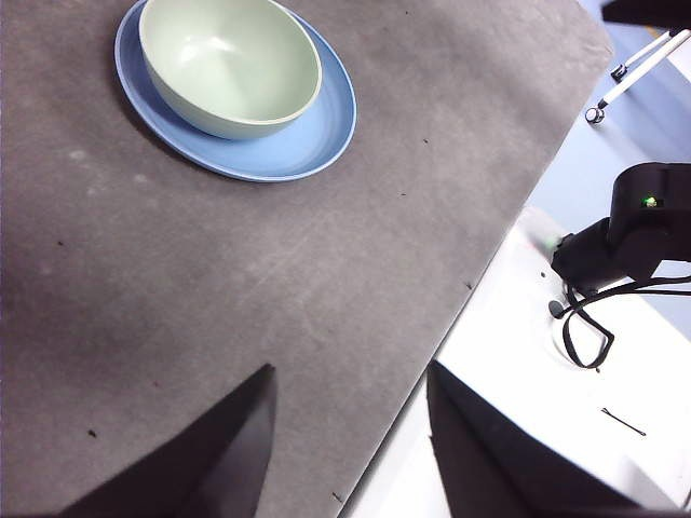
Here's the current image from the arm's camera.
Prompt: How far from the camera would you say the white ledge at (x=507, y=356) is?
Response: 44.8cm

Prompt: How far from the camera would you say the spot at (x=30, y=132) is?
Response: 34.0cm

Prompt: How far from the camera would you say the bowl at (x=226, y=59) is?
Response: 43.7cm

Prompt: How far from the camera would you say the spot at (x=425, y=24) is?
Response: 60.2cm

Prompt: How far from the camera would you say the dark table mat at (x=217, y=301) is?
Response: 35.0cm

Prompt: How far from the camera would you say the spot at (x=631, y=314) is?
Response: 54.8cm

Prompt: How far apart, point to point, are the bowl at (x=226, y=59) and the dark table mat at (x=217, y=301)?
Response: 22.6cm

